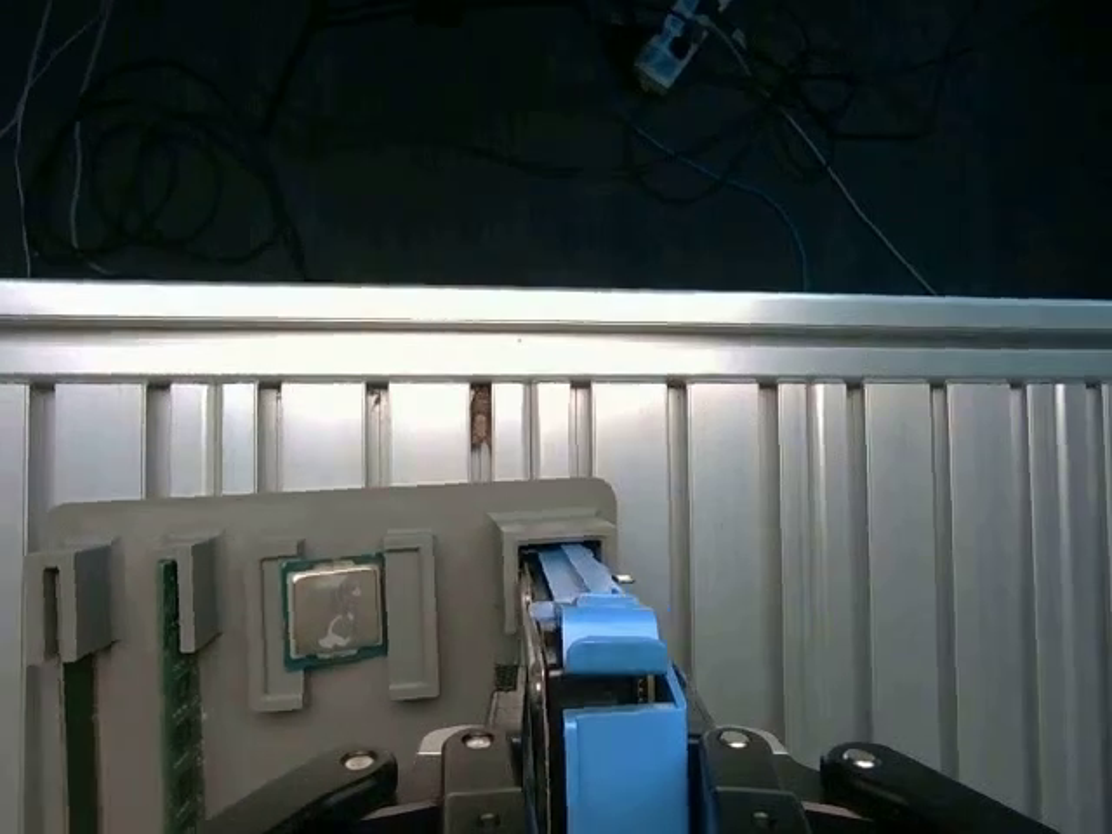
the processor chip at pixel column 334, row 598 real width (inches)	1.3
